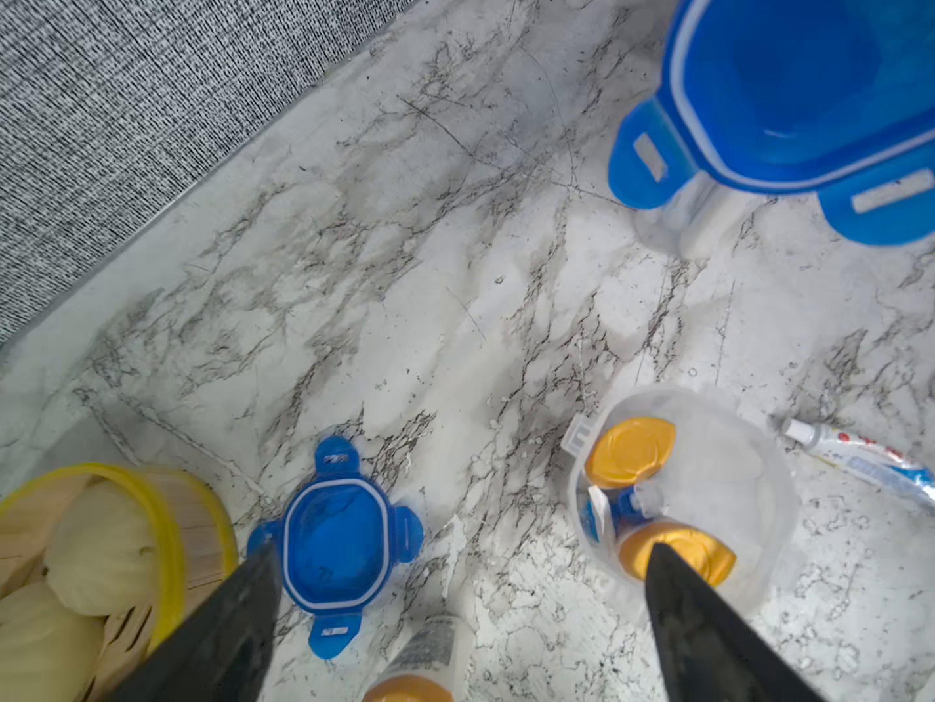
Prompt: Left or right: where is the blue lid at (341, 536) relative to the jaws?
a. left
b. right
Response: a

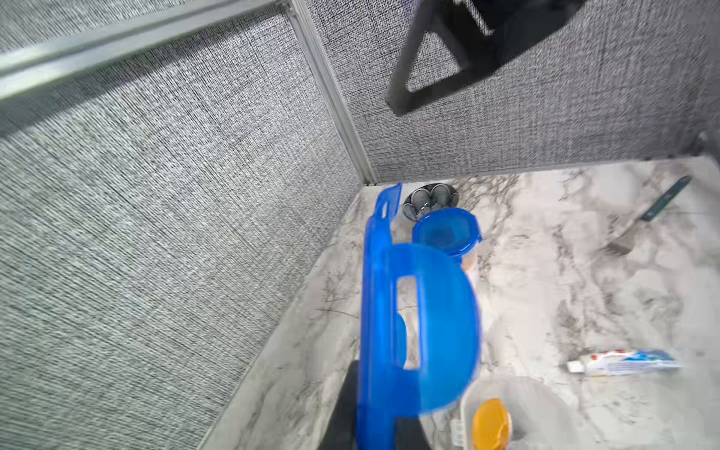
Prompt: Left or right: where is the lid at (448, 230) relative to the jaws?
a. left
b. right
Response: b

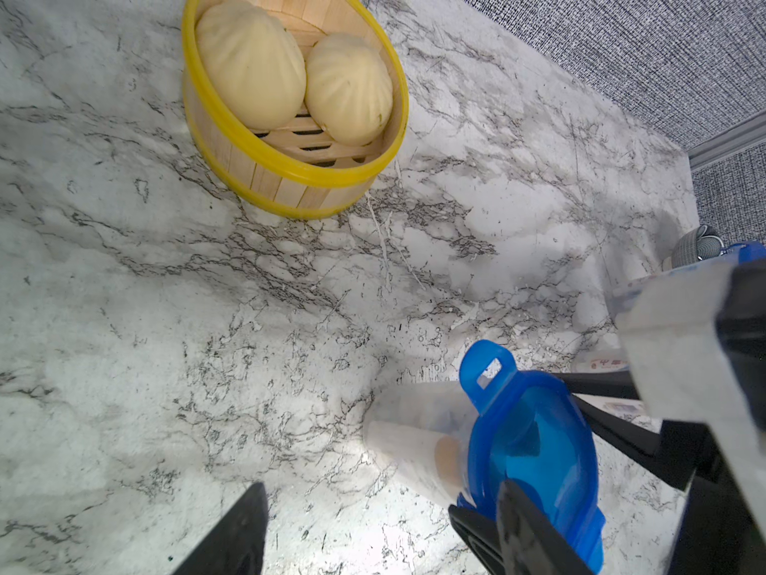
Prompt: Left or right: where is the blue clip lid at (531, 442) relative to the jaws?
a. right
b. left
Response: a

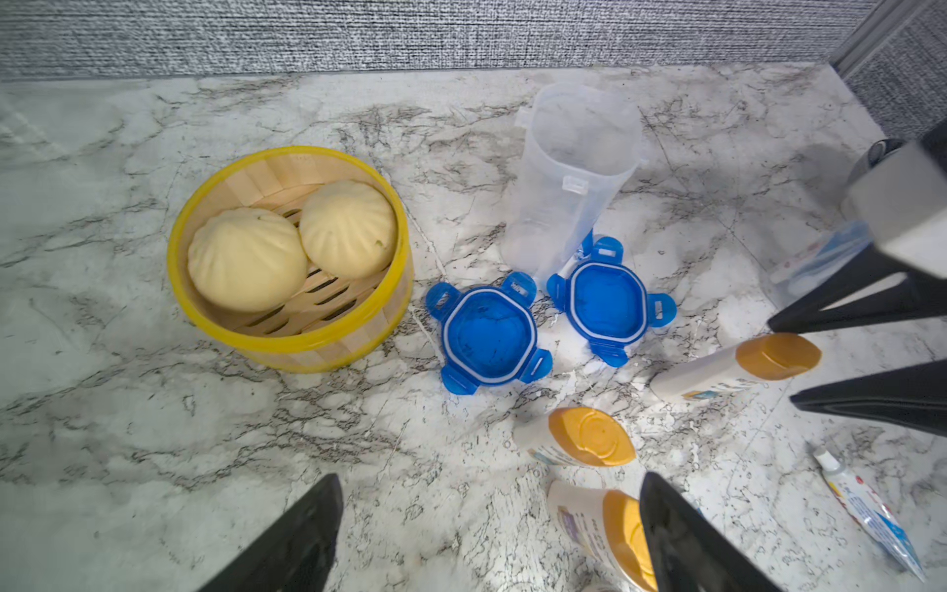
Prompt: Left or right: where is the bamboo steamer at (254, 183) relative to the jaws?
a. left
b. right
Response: a

